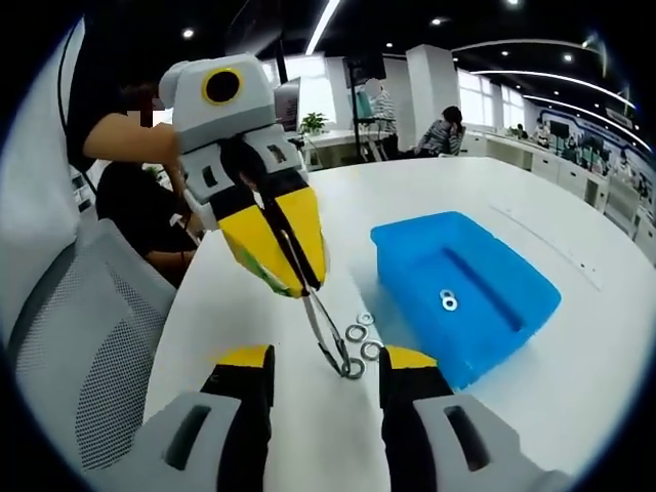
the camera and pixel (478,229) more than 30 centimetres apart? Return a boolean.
False

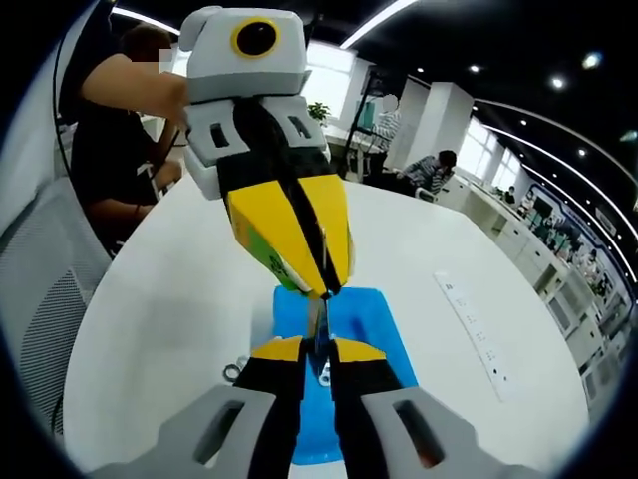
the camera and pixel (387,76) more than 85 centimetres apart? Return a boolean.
True

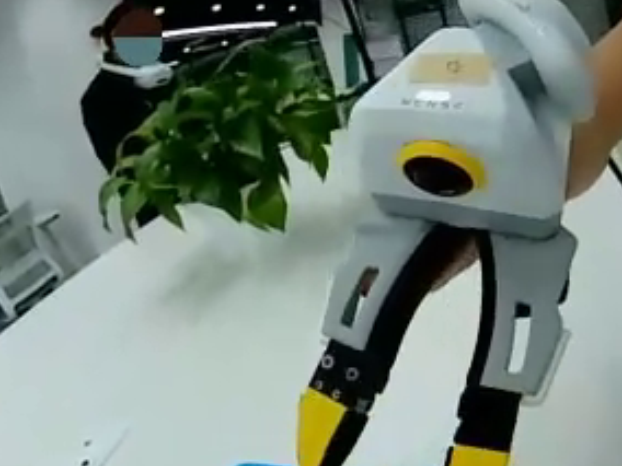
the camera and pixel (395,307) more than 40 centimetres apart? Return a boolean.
False

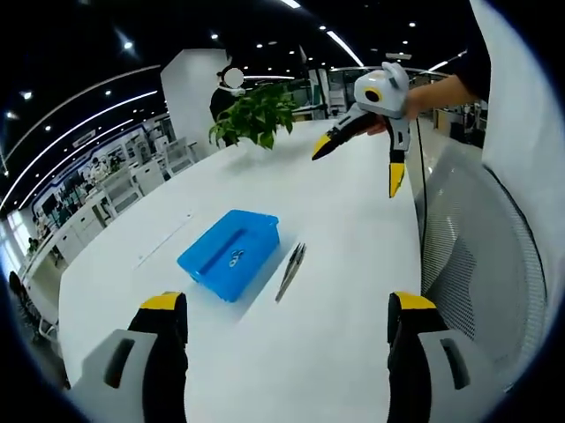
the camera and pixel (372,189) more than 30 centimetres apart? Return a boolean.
True

